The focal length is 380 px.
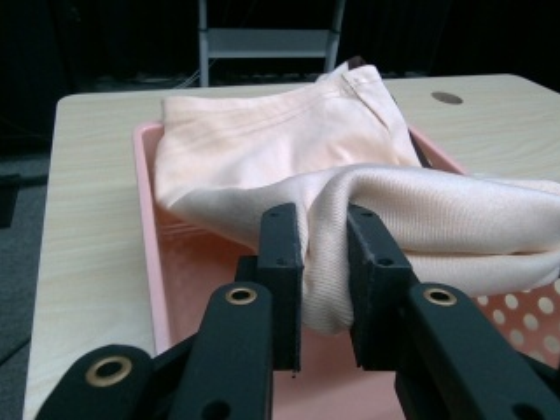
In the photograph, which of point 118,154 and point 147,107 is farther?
point 147,107

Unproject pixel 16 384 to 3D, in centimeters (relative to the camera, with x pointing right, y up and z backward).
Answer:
(-60.8, -40.2, -87.5)

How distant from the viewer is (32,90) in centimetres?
135.4

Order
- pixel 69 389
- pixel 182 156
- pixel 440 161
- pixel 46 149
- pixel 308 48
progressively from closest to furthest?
pixel 69 389, pixel 182 156, pixel 440 161, pixel 46 149, pixel 308 48

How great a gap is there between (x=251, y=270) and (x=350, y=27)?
2749 mm

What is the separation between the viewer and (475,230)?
0.339ft

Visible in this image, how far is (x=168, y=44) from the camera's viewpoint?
225.7cm

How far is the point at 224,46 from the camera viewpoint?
2.033 meters

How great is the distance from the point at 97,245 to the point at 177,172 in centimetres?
13.0

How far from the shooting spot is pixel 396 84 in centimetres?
62.6

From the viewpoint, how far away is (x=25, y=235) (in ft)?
4.027

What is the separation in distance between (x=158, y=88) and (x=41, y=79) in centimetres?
95.0

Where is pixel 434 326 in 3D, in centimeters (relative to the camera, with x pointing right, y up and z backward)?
(2.5, -1.9, -6.0)

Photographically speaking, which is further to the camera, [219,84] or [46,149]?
[219,84]

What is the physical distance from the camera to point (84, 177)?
349 millimetres

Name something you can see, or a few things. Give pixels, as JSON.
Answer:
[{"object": "pale cloth", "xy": [368, 165]}]

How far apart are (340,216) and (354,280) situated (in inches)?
0.72

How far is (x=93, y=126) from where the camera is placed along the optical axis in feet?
1.393
